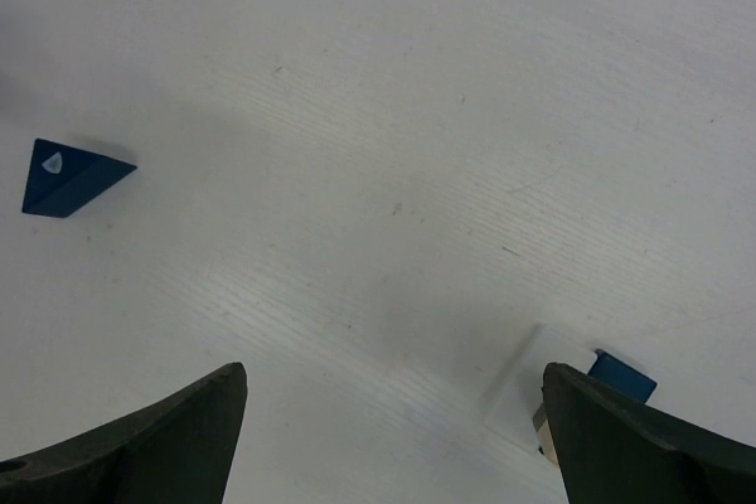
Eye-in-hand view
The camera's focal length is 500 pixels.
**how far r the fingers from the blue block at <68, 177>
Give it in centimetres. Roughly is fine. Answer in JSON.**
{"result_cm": 22}

